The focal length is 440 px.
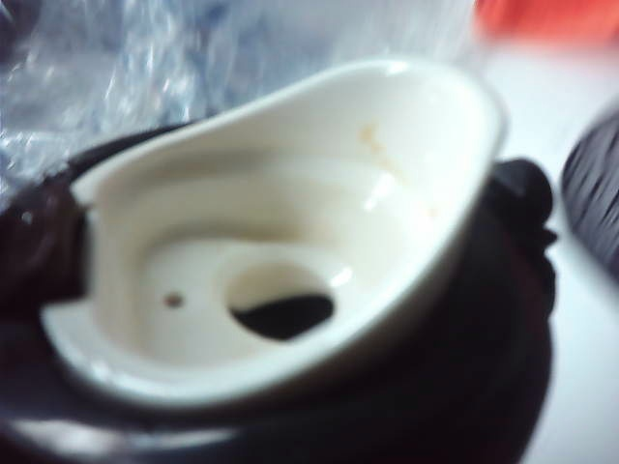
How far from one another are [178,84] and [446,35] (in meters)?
0.18

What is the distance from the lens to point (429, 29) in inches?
11.87

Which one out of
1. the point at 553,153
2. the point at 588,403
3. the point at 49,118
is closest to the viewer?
the point at 588,403

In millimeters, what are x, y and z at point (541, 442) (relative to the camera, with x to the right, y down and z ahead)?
(96, 90, 190)

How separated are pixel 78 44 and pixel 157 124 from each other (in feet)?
0.21

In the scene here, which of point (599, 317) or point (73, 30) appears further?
point (73, 30)

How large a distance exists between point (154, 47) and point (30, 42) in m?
0.08

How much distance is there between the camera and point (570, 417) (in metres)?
0.19

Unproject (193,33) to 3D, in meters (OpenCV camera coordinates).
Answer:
(-0.068, -0.110, 0.243)

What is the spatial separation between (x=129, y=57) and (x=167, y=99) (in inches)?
1.18

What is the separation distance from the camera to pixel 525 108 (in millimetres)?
243

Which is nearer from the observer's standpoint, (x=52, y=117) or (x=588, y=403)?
(x=588, y=403)

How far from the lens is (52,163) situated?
268mm

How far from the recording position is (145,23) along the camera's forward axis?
24.0cm

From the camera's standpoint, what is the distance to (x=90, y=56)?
25.7 cm

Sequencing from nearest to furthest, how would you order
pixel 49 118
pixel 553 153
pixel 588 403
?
1. pixel 588 403
2. pixel 553 153
3. pixel 49 118

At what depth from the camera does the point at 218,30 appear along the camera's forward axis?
24.6 centimetres

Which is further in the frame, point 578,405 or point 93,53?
point 93,53

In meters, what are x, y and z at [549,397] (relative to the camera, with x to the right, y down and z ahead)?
(0.101, 0.072, 0.193)

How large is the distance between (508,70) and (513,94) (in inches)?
0.70

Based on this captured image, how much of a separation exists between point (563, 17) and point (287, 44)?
0.15 metres

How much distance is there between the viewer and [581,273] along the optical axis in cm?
20.0

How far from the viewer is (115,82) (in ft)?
0.85
